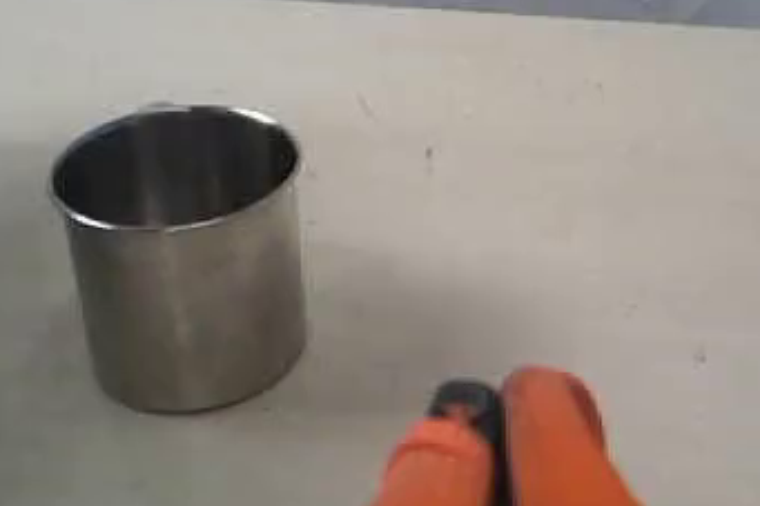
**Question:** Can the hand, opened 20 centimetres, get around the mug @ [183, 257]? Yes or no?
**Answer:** Yes.

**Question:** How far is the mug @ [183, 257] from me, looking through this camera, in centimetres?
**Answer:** 35.8

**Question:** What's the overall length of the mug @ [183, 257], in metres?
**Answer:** 0.117

